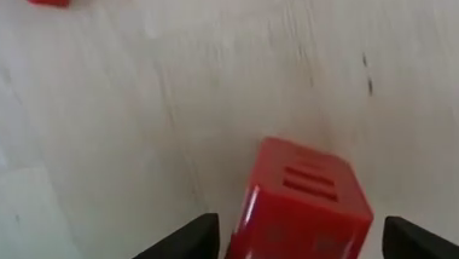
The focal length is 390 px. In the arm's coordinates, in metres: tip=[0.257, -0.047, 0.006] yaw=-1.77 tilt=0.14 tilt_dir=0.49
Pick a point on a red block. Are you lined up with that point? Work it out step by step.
Red block: pixel (306, 218)
Going straight down, the gripper lands at: (299, 231)
Offset right in the picture ≈ 0.002 m
Offset up in the picture ≈ 0.016 m
Picture right, in the arm's axes = (cos(yaw), sin(yaw)) = (cos(-1.77), sin(-1.77)) = (-0.198, -0.980)
Picture up, in the arm's axes = (-sin(yaw), cos(yaw)) = (0.980, -0.198)
Move = offset right × picture right + offset up × picture up = 0.002 × (-0.198, -0.980) + 0.016 × (0.980, -0.198) = (0.015, -0.005) m
New position = tip + move = (0.257, -0.047) + (0.015, -0.005) = (0.272, -0.052) m
Distance to move = √(0.015² + (-0.005)²) = 0.016 m
Lined up (within 0.02 m)? 0.016 < 0.02, so yes
